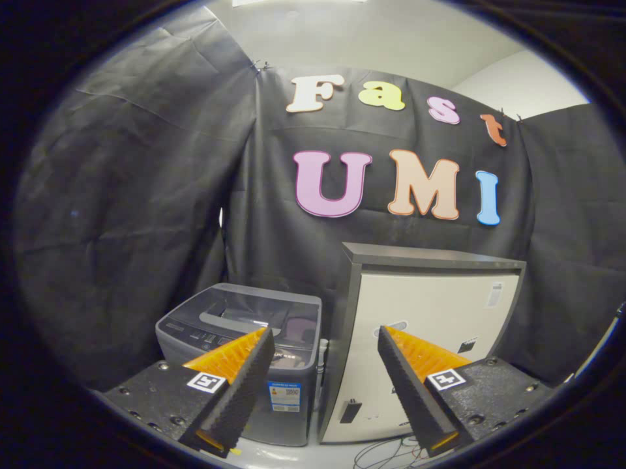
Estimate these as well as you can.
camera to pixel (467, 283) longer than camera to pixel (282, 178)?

No.

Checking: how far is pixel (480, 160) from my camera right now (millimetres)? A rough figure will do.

~678 millimetres.

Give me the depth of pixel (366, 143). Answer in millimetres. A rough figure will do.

~724 millimetres.

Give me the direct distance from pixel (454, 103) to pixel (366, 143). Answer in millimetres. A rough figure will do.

~620 millimetres.

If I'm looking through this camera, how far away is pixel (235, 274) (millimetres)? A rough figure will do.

~799 millimetres.

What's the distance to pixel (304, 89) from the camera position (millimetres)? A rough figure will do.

~751 millimetres.

